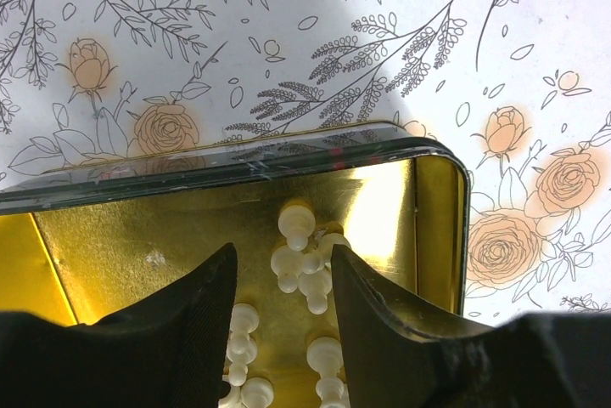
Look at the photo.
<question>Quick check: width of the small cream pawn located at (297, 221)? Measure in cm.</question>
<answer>Approximately 1.6 centimetres</answer>
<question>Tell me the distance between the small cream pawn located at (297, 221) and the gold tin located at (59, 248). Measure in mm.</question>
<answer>Approximately 111 millimetres</answer>
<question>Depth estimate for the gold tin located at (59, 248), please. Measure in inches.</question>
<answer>Approximately 6.7 inches</answer>
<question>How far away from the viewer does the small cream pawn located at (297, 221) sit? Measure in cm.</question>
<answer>Approximately 15.7 centimetres</answer>
